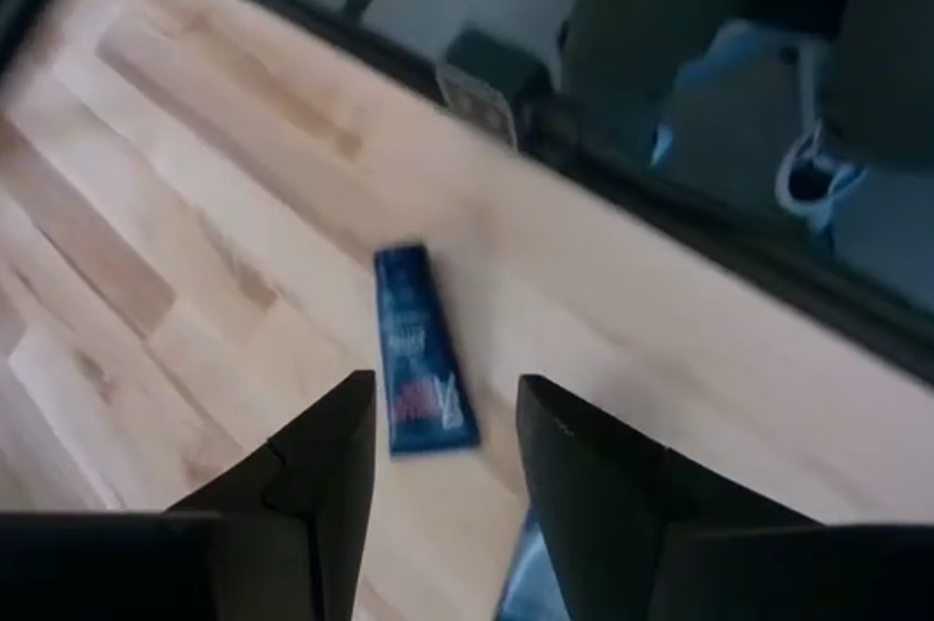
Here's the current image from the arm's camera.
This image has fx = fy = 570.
Ignoring sideways offset, the dark blue tube seen at (418, 348) is ahead of the fingertips along the gripper's axis by 151 mm.
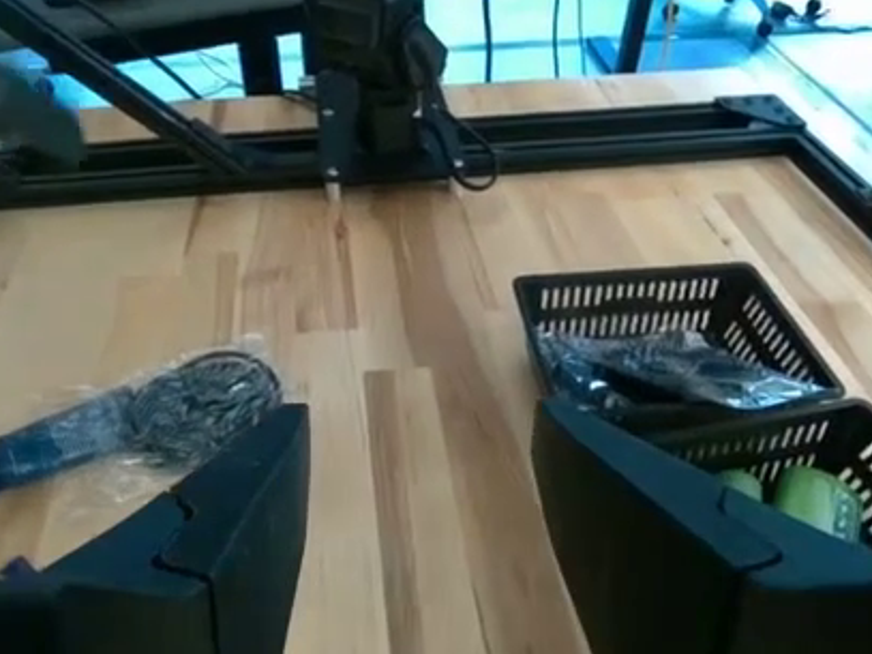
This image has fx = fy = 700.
Ignoring sideways offset, the blue tube seen at (116, 421) is ahead of the fingertips along the gripper's axis by 269 mm.
